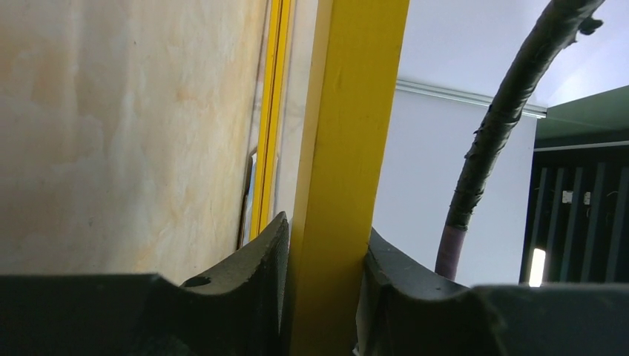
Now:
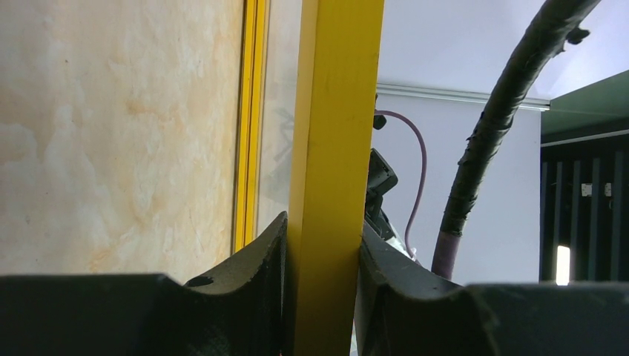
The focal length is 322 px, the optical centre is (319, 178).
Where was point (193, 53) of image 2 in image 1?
[229, 35]
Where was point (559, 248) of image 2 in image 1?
[535, 250]
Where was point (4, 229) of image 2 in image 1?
[72, 234]
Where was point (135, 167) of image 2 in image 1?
[176, 158]
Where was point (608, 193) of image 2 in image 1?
[587, 202]
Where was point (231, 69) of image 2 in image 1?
[253, 52]
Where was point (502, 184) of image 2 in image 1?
[494, 187]
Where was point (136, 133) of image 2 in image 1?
[180, 122]
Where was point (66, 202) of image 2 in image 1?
[121, 199]
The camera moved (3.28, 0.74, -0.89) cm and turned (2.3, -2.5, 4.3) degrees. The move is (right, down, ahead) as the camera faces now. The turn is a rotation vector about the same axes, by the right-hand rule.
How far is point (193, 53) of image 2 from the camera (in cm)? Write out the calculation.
In image 1: (229, 35)
Lens distortion: small
Without the rotation = (229, 35) rotated by (-2.3, 2.5, -4.3) degrees = (236, 58)
Disparity in x = 236 - 193 = 43 px
Pixels from centre = 236 - 319 = -83 px
Depth = (focal length · move right - pixels from centre · move ahead) / disparity = (322 · 3.28 - (-83) · (-0.89)) / 43 = (1056.16 - 73.87) / 43 = 982.29 / 43 = 22.8 cm
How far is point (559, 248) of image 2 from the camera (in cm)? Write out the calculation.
In image 1: (535, 250)
Lens distortion: small
Without the rotation = (535, 250) rotated by (-2.3, 2.5, -4.3) degrees = (564, 249)
Disparity in x = 564 - 559 = 5 px, too small to triangulate
Depth ≈ 238.5 cm
